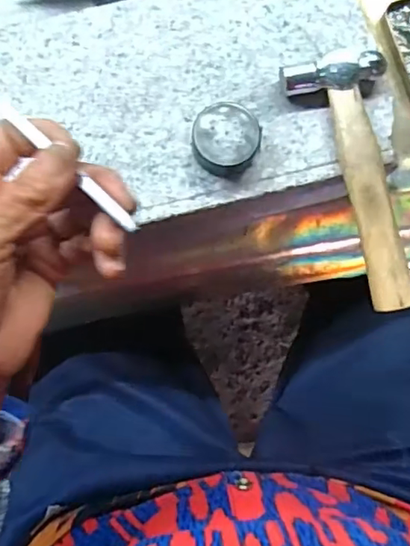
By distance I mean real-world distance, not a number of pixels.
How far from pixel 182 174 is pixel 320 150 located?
3.31 inches

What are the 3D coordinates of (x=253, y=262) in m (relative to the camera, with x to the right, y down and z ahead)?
(0.037, -0.009, 0.423)

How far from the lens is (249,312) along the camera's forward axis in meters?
0.949

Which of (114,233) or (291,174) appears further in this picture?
(291,174)

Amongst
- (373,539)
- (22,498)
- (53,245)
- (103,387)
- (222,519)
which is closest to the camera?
(53,245)

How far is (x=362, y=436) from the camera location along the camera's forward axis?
1.427 feet

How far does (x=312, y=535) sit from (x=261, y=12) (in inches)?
12.16

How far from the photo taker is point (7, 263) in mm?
218

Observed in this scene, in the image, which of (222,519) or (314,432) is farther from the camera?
(314,432)

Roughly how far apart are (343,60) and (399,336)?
0.773ft

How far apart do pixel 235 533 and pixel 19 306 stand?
0.185 metres

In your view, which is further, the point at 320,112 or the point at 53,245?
the point at 320,112

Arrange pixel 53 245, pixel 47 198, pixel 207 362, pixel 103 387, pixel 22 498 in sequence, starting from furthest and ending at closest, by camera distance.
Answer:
pixel 207 362 → pixel 103 387 → pixel 22 498 → pixel 53 245 → pixel 47 198

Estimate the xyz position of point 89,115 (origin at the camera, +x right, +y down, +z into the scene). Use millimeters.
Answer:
(-70, -95, 329)

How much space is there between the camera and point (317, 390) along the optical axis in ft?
1.499

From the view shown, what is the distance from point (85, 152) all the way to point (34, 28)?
0.086 meters

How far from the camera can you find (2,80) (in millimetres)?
328

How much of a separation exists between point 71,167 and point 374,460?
0.327 meters

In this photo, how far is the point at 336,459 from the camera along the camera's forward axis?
43.0 centimetres

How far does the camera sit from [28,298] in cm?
24.5

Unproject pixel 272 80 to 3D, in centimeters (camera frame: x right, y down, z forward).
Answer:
(4.1, -11.8, 33.4)

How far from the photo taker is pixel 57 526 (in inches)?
16.07

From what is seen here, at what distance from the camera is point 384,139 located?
0.335 meters
